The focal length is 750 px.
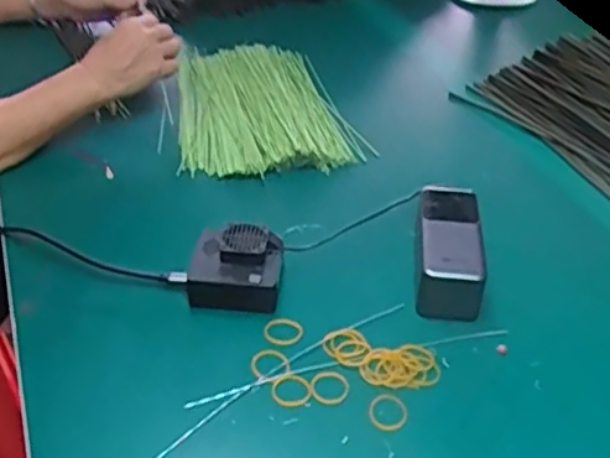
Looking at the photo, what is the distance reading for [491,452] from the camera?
54.7 centimetres

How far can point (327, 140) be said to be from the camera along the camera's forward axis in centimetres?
83.1

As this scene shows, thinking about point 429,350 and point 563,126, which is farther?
point 563,126

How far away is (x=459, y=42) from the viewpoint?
120.1cm

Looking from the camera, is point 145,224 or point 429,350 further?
point 145,224

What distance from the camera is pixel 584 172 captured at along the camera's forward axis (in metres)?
0.80

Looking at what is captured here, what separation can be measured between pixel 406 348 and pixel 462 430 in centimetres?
8.4

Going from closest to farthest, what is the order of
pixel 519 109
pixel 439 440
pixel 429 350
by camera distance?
pixel 439 440 → pixel 429 350 → pixel 519 109

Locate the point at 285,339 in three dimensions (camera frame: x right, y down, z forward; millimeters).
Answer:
(-17, 93, 630)

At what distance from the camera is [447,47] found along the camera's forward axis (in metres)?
1.21

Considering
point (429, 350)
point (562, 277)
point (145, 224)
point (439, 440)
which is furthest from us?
point (145, 224)

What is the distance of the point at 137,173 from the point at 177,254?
106 millimetres

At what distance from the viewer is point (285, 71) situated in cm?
95.2

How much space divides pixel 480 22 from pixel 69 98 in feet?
2.21

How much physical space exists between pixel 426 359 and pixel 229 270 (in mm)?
182

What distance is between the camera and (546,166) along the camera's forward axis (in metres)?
0.81

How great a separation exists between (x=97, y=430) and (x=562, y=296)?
404mm

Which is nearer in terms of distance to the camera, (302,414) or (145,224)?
(302,414)

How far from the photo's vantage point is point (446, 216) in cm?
68.6

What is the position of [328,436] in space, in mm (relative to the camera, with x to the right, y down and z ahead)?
(17, 153, 554)

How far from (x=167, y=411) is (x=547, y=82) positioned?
0.60 m

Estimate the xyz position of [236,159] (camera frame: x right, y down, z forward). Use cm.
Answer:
(-7.4, -7.5, 80.6)

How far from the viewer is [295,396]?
581 mm
